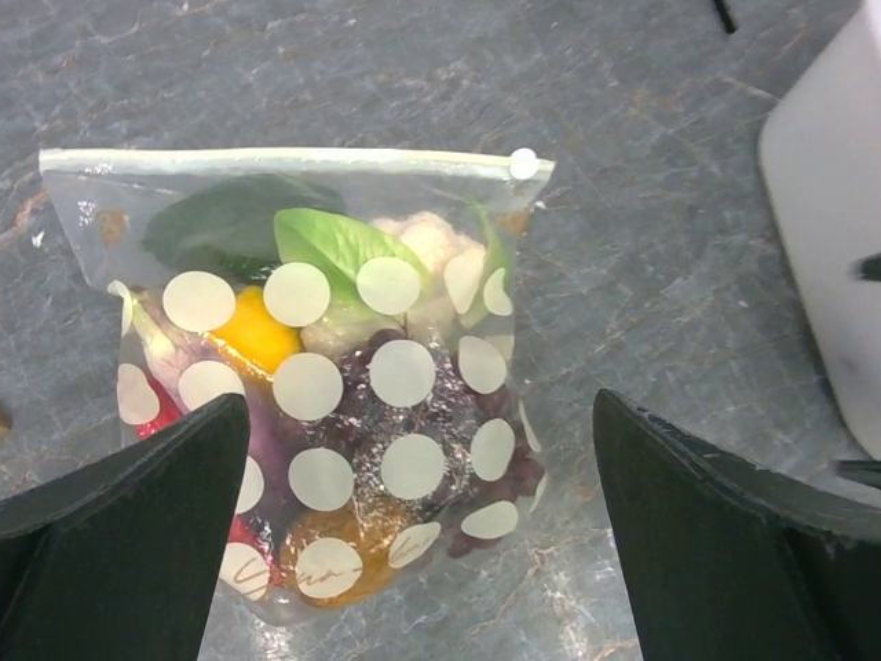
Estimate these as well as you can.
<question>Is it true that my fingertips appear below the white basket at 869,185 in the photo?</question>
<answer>Yes.</answer>
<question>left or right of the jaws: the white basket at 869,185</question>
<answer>I'd say right.</answer>
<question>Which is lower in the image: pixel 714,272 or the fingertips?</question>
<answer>In the image, the fingertips appear lower than pixel 714,272.</answer>
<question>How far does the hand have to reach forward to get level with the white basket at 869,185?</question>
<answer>Something like 19.0cm.</answer>
